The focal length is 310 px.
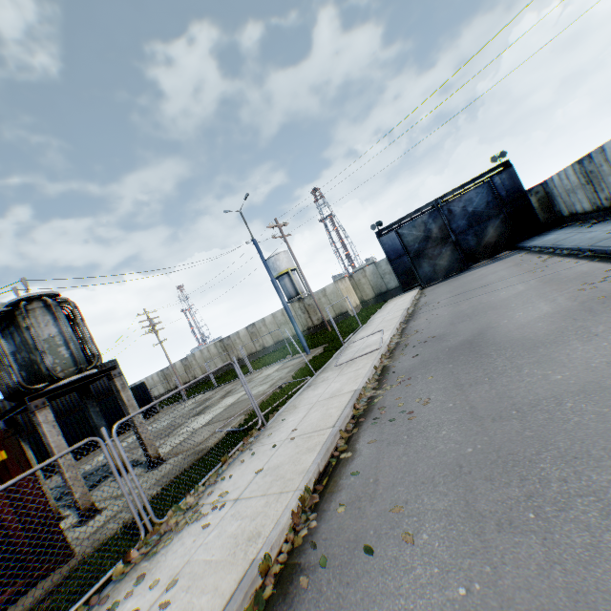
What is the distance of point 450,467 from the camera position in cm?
411

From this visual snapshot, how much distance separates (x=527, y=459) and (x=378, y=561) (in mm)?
2102

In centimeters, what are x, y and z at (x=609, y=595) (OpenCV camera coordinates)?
(215, 205, 216)

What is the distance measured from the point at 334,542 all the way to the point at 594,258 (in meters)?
12.7

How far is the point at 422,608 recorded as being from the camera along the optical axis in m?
2.63

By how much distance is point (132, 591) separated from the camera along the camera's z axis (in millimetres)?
4246

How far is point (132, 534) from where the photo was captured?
6160mm

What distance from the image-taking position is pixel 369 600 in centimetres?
290

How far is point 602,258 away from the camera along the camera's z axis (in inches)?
398

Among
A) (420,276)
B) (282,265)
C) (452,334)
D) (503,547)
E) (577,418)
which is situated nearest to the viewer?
(503,547)

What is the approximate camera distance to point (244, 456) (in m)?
7.33

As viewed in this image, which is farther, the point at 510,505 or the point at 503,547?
the point at 510,505

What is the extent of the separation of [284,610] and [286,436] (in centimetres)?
411

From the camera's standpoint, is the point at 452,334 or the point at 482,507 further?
the point at 452,334

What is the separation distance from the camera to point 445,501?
3.60m

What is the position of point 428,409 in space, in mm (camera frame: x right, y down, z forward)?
(2362, 1995, 5883)

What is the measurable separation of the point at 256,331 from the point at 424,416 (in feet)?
87.6

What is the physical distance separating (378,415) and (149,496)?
6149 millimetres

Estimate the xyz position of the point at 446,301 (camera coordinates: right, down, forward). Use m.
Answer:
(7.19, -0.22, 15.60)

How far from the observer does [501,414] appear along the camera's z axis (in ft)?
15.3

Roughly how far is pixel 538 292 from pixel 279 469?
31.3 ft

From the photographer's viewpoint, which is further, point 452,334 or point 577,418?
point 452,334

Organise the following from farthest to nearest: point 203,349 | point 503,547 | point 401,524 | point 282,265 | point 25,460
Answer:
1. point 282,265
2. point 203,349
3. point 25,460
4. point 401,524
5. point 503,547
